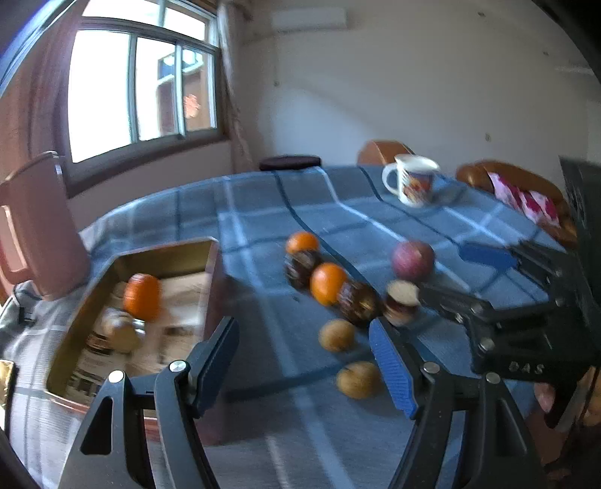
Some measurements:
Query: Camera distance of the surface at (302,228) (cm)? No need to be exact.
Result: ~36 cm
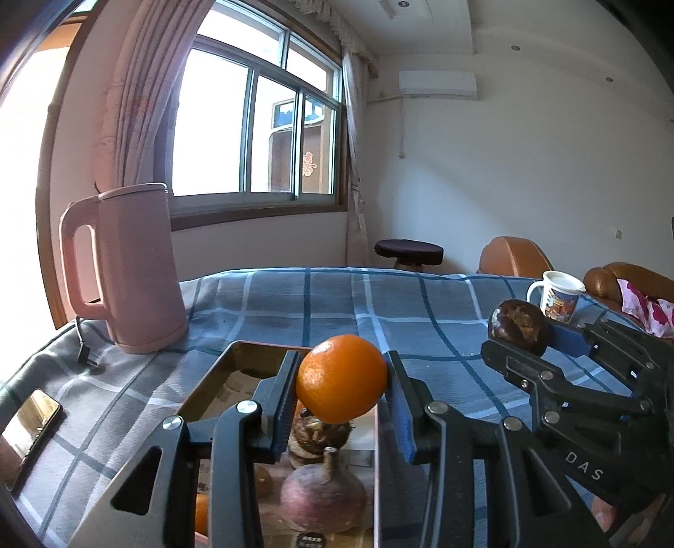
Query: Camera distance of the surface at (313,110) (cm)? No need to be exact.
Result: ~184 cm
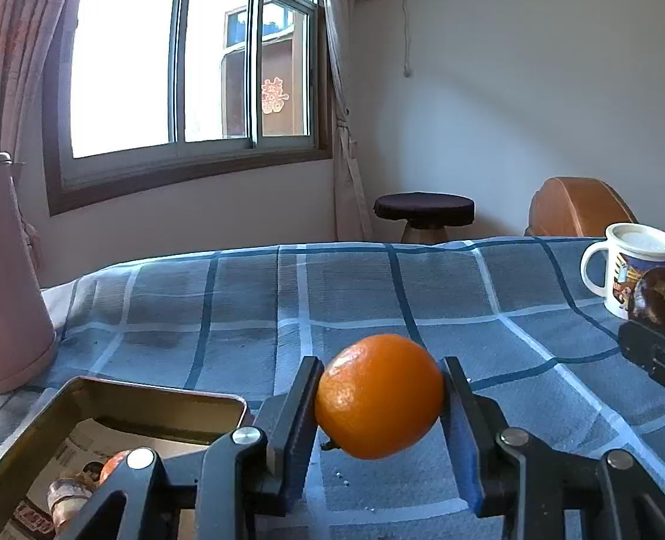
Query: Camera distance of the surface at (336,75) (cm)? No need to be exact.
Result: ~216 cm
